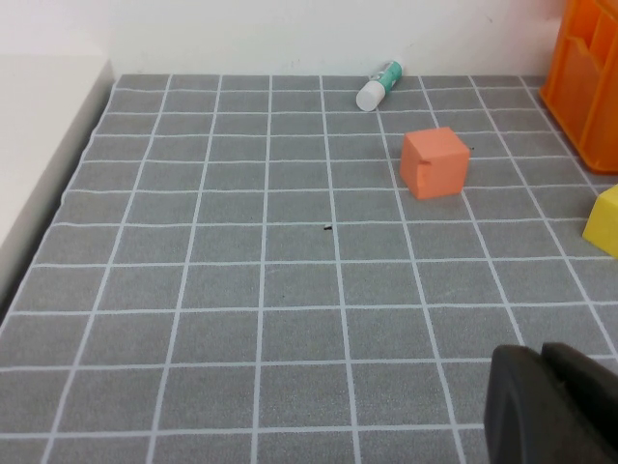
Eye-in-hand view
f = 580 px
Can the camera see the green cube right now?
No

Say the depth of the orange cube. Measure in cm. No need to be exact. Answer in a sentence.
It's about 41 cm away.

